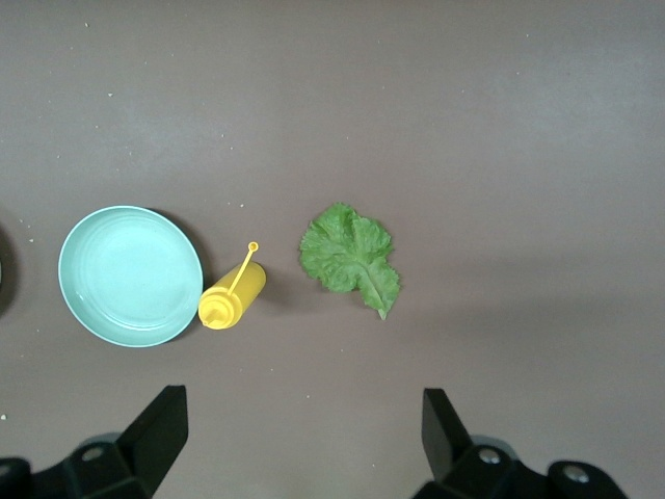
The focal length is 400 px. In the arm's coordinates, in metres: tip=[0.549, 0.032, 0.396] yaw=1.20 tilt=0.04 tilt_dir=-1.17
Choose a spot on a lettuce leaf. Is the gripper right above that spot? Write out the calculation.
Lettuce leaf: at (345, 246)
Where the gripper would land: (332, 254)
Error right in the image ≈ 0.018 m
Error up in the image ≈ 0.010 m
Image right, in the arm's axes = (cos(yaw), sin(yaw)) = (cos(1.20), sin(1.20)) = (0.362, 0.932)
Image up, in the arm's axes = (-sin(yaw), cos(yaw)) = (-0.932, 0.362)
Move = error right * image right + error up * image up = 0.018 * (0.362, 0.932) + 0.010 * (-0.932, 0.362) = (-0.003, 0.020) m
New position = tip + move = (0.549, 0.032) + (-0.003, 0.020) = (0.546, 0.052) m
Distance to move = sqrt((-0.003)^2 + 0.020^2) = 0.02022 m
Lined up (within 0.02 m)? 0.02022 >= 0.02, so no
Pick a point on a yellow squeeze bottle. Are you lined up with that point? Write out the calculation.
Yellow squeeze bottle: at (224, 301)
Where the gripper would land: (332, 254)
Error right in the image ≈ -0.107 m
Error up in the image ≈ -0.026 m
Image right, in the arm's axes = (cos(yaw), sin(yaw)) = (cos(1.20), sin(1.20)) = (0.362, 0.932)
Image up, in the arm's axes = (-sin(yaw), cos(yaw)) = (-0.932, 0.362)
Move = error right * image right + error up * image up = -0.107 * (0.362, 0.932) + (-0.026) * (-0.932, 0.362) = (-0.015, -0.109) m
New position = tip + move = (0.549, 0.032) + (-0.015, -0.109) = (0.534, -0.077) m
Distance to move = sqrt((-0.015)^2 + (-0.109)^2) = 0.110 m
Lined up (within 0.02 m)? 0.110 >= 0.02, so no
